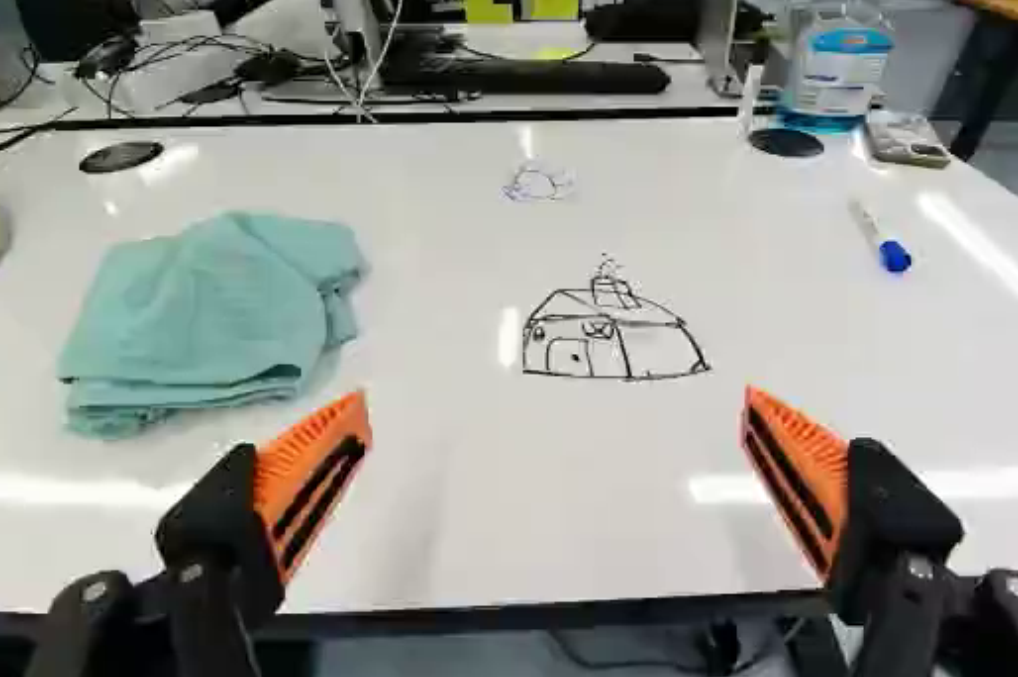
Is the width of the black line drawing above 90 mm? yes
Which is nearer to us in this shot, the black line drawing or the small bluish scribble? black line drawing
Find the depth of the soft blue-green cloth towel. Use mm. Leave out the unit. 290
